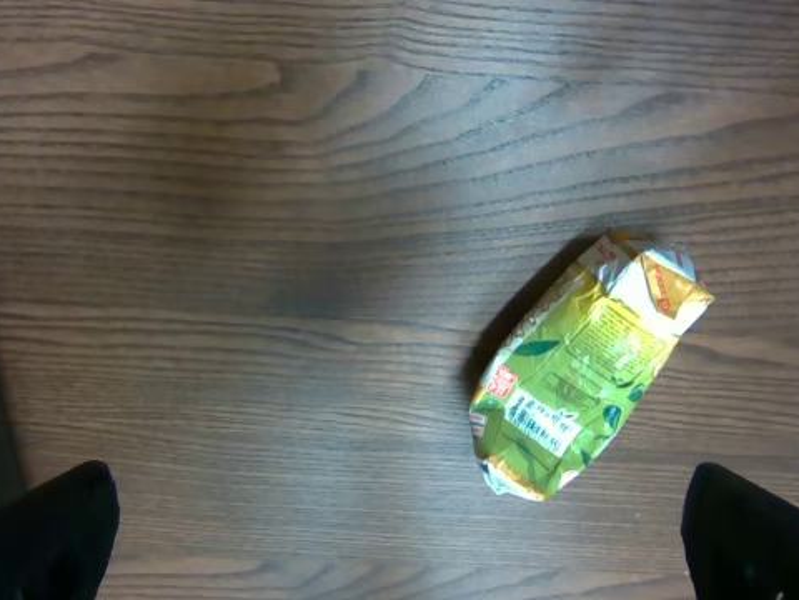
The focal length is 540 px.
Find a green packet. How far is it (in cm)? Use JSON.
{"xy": [580, 359], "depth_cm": 24.5}
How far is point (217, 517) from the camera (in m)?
0.329
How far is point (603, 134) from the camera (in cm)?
25.5
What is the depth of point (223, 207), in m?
0.267
